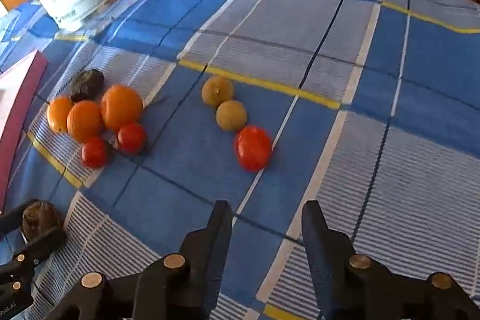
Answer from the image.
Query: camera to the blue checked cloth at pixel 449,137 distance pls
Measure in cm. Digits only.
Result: 18.9
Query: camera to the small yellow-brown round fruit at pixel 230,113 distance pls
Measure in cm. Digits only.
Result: 21.0
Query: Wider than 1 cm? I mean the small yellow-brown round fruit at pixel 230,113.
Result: Yes.
